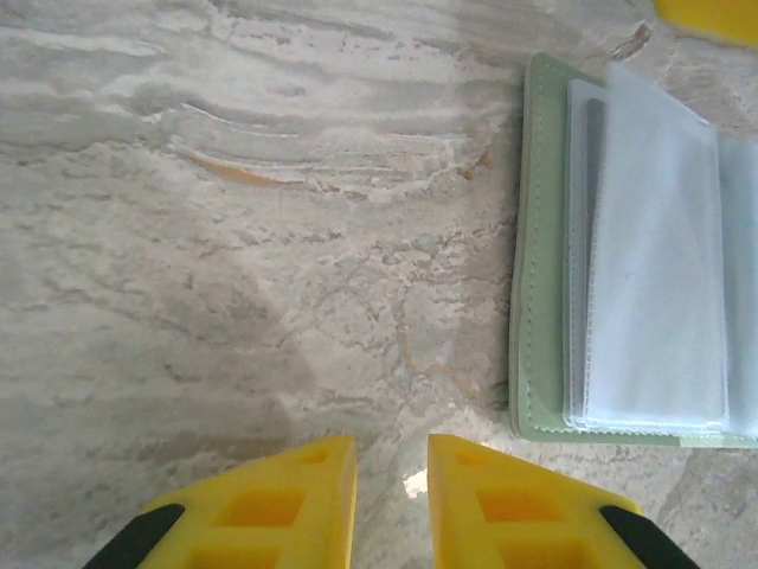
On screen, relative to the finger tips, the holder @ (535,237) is higher.
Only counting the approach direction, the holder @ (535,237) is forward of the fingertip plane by 48 mm.
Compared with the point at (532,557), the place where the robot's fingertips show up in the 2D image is higher.
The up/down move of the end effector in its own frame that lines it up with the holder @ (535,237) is 30 mm up.
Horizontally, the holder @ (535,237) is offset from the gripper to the right.
